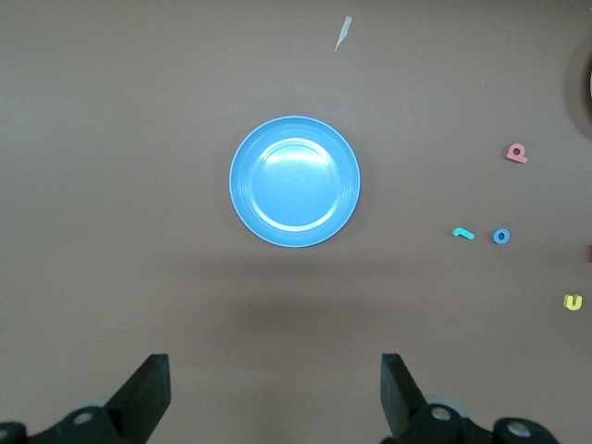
Prompt: Checking: how far is the blue plate located at (294, 181) from my camera right now?
Response: Approximately 22.1 inches.

Prompt: need distance the point at (129, 363) to the blue plate located at (294, 181)
Response: Approximately 16.4 inches.

Prompt: Say the depth of the point at (129, 363).
Response: Approximately 23.7 inches.

Prompt: Quick one: depth of the point at (243, 147)?
Response: Approximately 21.2 inches.

